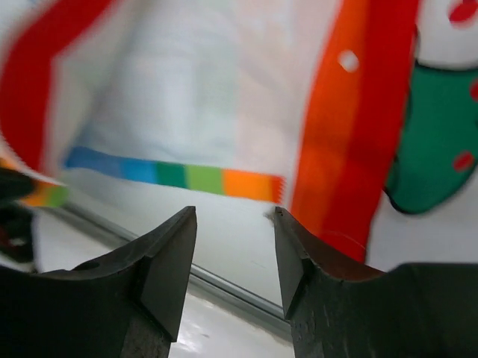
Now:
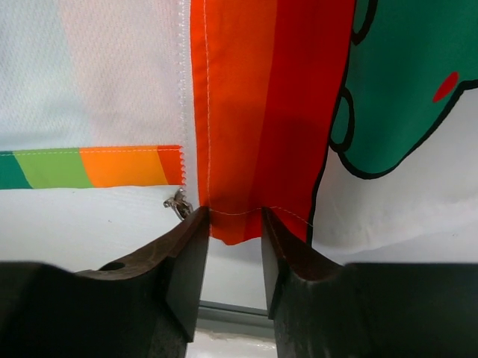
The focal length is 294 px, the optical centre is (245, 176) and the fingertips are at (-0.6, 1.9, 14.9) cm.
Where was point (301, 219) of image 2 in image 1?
[357, 243]
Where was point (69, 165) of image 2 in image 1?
[213, 177]
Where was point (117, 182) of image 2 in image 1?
[239, 194]
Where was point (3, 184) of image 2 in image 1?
[170, 182]
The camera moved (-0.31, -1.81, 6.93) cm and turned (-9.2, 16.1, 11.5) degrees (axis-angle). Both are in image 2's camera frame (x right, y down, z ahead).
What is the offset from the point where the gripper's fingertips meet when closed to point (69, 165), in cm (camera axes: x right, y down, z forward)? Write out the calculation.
In image 1: (213, 177)
Lens distortion: small
With the camera's turn undone = (213, 177) rotated by (9.2, -16.1, -11.5) degrees = (120, 143)
Parallax in x = 120 − 69 = 51 px
Pixels from centre = 120 − 245 = -125 px
Depth = (focal length × move right − pixels from centre × move ahead) ÷ parallax = (294 × (-0.31) − (-125) × 6.93) ÷ 51 = (-91.14 − (-866.25)) ÷ 51 = 775.11 ÷ 51 = 15.2 cm
Right of the camera = (x − centre x) × depth ÷ focal length = (69 − 245) × 15.2 ÷ 294 = -9.1 cm
Down from the camera = (y − centre y) × depth ÷ focal length = (165 − 176) × 15.2 ÷ 294 = -0.6 cm
Offset = (right, down, depth) − fingertips = (-9.1, -0.6, 15.2) − (-0.6, 1.9, 14.9) = (-8.5, -2.5, 0.3) cm
Is that point where the fingertips would close? no
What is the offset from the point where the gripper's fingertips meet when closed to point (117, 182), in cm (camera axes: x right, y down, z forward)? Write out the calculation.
In image 1: (239, 194)
Lens distortion: small
With the camera's turn undone = (239, 194) rotated by (9.2, -16.1, -11.5) degrees = (153, 156)
Parallax in x = 153 − 117 = 36 px
Pixels from centre = 153 − 245 = -92 px
Depth = (focal length × move right − pixels from centre × move ahead) ÷ parallax = (294 × (-0.31) − (-92) × 6.93) ÷ 36 = (-91.14 − (-637.56)) ÷ 36 = 546.42 ÷ 36 = 15.2 cm
Right of the camera = (x − centre x) × depth ÷ focal length = (117 − 245) × 15.2 ÷ 294 = -6.6 cm
Down from the camera = (y − centre y) × depth ÷ focal length = (182 − 176) × 15.2 ÷ 294 = 0.3 cm
Offset = (right, down, depth) − fingertips = (-6.6, 0.3, 15.2) − (-0.6, 1.9, 14.9) = (-6.0, -1.6, 0.3) cm
Is that point where the fingertips would close? no
